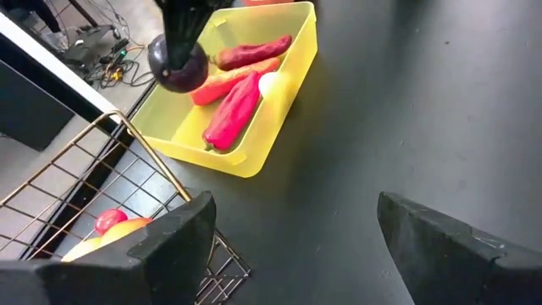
**Question:** Would pulling the purple beet to the right bring it closer to the centre of the photo?
**Answer:** Yes

**Question:** With pixel x growing to the right, is the purple beet's x-coordinate smaller or larger than the gripper's in the camera image?
**Answer:** Smaller

